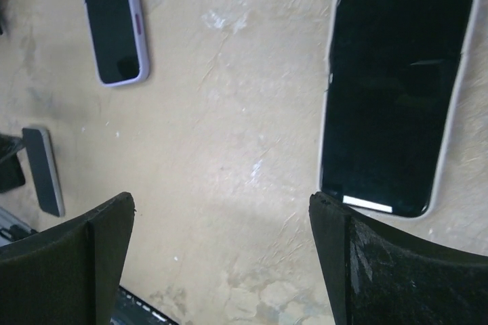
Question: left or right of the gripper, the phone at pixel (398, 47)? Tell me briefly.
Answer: The phone at pixel (398, 47)? right.

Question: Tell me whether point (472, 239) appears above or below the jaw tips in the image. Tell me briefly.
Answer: Point (472, 239) appears below the jaw tips in the image.

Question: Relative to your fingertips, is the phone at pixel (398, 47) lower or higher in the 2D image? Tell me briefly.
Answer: In the 2D image, the phone at pixel (398, 47) appears higher than the fingertips.

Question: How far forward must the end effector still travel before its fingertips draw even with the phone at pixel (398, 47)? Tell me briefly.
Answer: About 3.4 inches along the axis.

